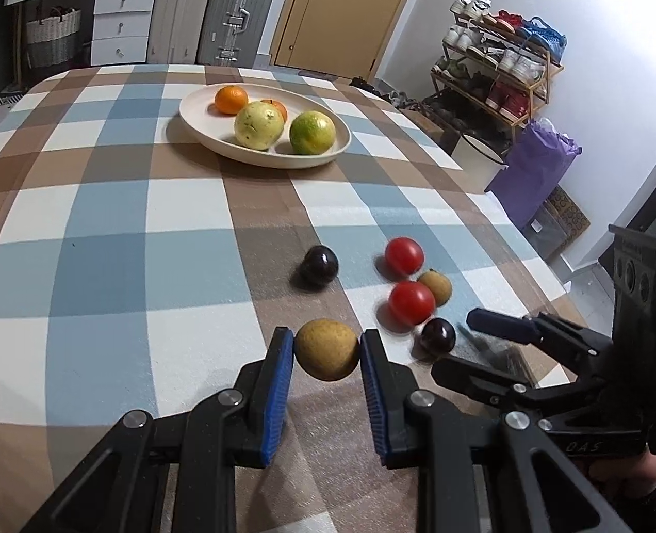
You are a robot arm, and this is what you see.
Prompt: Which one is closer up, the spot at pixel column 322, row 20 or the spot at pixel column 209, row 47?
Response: the spot at pixel column 209, row 47

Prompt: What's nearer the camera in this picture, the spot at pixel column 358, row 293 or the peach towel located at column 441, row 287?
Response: not in the image

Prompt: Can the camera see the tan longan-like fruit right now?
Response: yep

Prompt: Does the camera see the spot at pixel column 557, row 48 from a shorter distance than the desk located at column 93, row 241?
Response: nope

